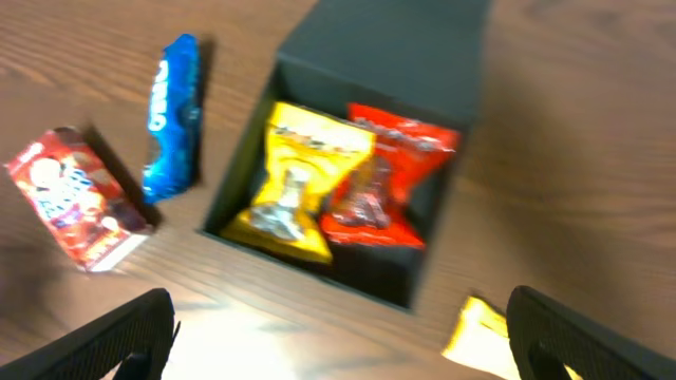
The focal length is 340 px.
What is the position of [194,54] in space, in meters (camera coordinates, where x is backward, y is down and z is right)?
(-0.377, -0.149, -0.155)

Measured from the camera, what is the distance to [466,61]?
1.250ft

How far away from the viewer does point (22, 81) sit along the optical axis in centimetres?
40.4

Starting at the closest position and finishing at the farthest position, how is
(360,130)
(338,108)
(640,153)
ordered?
1. (360,130)
2. (338,108)
3. (640,153)

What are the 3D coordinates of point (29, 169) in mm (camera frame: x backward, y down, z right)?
(-340, -19, -306)

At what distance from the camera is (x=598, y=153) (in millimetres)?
394

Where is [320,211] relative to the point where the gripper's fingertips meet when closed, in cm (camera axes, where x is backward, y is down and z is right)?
(-25.2, -1.2, -1.4)

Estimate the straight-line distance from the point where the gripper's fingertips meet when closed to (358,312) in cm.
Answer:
27.9

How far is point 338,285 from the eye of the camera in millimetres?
306

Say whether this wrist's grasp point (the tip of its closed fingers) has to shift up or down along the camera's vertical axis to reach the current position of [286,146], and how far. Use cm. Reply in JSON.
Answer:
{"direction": "up", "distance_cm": 7.7}

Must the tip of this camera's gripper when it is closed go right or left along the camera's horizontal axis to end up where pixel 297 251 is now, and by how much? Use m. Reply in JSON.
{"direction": "left", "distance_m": 0.035}

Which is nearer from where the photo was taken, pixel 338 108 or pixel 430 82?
pixel 430 82

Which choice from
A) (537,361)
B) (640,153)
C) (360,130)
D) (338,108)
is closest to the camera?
(537,361)

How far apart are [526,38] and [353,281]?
364mm

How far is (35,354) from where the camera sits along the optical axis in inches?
2.51

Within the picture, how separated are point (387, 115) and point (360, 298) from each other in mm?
191

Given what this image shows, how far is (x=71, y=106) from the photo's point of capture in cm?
39.9

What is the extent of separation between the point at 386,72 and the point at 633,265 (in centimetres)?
34.0

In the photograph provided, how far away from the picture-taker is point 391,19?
40.3 cm

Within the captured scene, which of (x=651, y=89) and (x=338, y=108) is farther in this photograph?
(x=651, y=89)

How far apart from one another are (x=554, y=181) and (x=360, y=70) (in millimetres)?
254

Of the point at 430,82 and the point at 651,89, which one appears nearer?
the point at 430,82

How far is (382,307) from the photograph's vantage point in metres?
0.358

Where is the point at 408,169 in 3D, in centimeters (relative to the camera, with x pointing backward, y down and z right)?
(-33.8, -1.9, 7.2)

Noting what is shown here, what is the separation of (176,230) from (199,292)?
2.81 inches

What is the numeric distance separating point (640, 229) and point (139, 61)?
610 millimetres

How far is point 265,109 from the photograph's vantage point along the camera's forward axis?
13.48 inches
